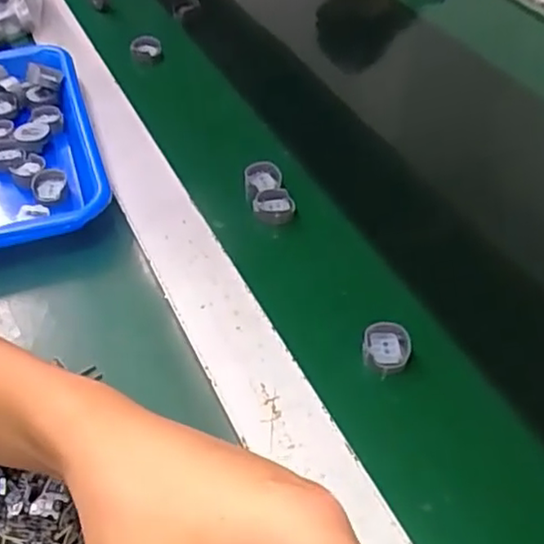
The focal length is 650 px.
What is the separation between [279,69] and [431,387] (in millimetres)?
837

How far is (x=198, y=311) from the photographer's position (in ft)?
1.306

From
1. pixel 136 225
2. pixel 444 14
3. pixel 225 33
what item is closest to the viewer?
pixel 136 225

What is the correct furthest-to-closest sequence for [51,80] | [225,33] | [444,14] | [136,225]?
[225,33]
[444,14]
[51,80]
[136,225]

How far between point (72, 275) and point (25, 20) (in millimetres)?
335

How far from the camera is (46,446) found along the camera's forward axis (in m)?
0.219

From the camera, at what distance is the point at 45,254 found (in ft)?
1.429

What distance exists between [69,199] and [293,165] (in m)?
0.173

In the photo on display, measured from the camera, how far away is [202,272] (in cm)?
42.5

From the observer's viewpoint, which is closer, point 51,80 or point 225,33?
point 51,80

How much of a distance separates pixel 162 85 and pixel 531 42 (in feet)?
1.660

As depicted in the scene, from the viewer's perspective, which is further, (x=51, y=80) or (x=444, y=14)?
(x=444, y=14)

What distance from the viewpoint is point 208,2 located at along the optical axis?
1.227 metres

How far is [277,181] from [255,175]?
18mm

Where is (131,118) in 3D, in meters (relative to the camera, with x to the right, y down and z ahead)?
(-0.117, -0.126, 0.534)

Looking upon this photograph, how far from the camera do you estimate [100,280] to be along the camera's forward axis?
42.5 centimetres

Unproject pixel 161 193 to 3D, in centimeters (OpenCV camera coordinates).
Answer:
(-8.3, -5.7, 47.6)

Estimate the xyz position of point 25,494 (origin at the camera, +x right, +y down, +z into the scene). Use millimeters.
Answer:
(-115, 104, 286)

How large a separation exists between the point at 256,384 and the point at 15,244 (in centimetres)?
19.8

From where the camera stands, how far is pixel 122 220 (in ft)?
1.505

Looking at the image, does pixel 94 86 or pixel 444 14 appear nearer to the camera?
pixel 94 86

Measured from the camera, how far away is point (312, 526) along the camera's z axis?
0.617ft

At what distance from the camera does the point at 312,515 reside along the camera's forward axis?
0.189m
